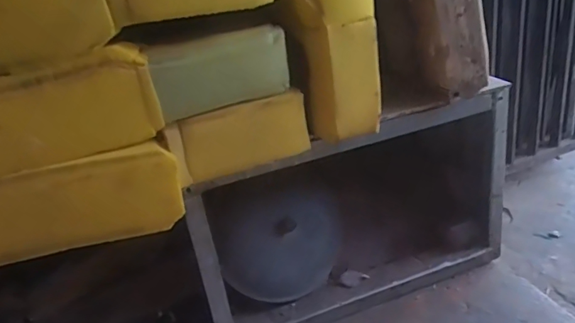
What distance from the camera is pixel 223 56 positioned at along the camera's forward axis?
0.642 m

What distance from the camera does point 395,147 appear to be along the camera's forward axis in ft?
3.304

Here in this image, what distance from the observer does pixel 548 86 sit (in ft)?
4.815

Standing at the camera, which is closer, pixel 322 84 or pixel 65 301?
pixel 322 84

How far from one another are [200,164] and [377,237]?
0.483 metres

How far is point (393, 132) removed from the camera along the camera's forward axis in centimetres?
83.5

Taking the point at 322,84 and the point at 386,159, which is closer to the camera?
the point at 322,84

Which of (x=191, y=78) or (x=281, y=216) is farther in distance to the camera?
(x=281, y=216)

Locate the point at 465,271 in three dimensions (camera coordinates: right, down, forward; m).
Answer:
(0.382, 0.234, 1.002)

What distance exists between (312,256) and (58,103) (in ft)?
1.815

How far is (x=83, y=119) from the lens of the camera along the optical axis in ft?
2.027

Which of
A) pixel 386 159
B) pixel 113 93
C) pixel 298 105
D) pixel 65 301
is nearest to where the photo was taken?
pixel 113 93

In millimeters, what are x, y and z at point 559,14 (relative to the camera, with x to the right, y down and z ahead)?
(800, -431, 1372)

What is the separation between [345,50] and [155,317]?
0.589 meters

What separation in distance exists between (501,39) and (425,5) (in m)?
0.702

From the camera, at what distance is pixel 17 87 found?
57.1 centimetres

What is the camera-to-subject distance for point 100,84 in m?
0.603

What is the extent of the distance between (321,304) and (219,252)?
22.9cm

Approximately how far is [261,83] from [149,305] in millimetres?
485

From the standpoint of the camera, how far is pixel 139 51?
620mm

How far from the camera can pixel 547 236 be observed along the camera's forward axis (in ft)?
4.168

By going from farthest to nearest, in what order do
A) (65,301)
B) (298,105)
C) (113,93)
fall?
(65,301) → (298,105) → (113,93)

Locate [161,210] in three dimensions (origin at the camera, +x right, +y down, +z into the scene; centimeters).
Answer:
(-17.4, 6.8, 65.9)
